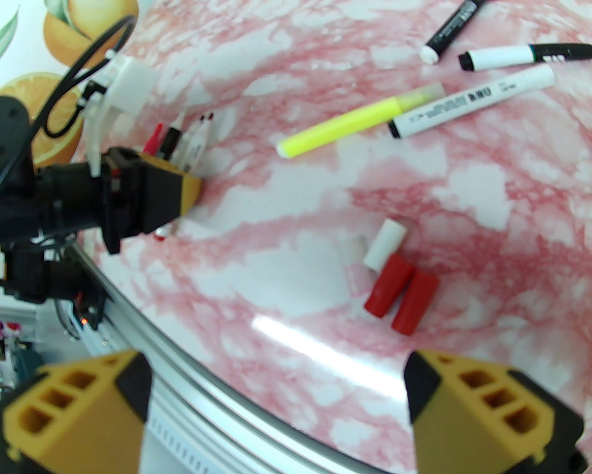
Prompt: Based on the wrist camera, what up or down move of the end effector aligns it with the black cap located at (x=465, y=59)?
Response: 11.3 cm up

Prompt: Determine the lateral and vertical displacement of the end effector required to align it with the black marker located at (x=434, y=48) in the end effector's frame.
Response: 11.2 cm right and 11.8 cm up

Prompt: the white cap located at (x=387, y=242) less than 14 cm from the end effector fingertips
Response: yes

